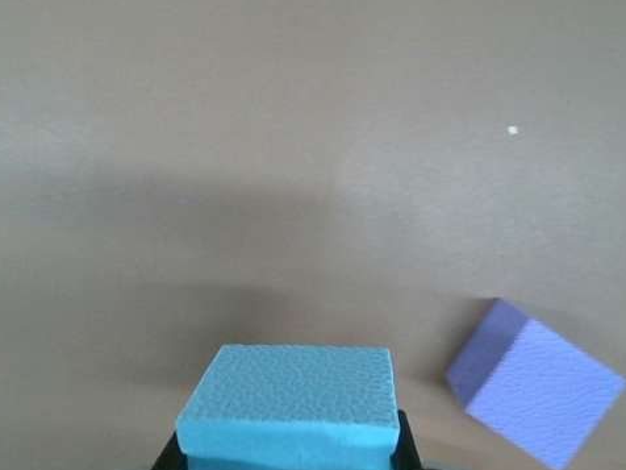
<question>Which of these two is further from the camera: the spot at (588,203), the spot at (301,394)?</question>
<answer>the spot at (588,203)</answer>
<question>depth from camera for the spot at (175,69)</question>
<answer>~31.9 cm</answer>
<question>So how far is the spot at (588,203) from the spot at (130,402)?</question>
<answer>~31.7 cm</answer>
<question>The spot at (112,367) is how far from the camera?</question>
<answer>~33.4 cm</answer>
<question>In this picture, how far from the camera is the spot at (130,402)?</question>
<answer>~33.4 cm</answer>
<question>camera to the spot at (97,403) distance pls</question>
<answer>~33.6 cm</answer>
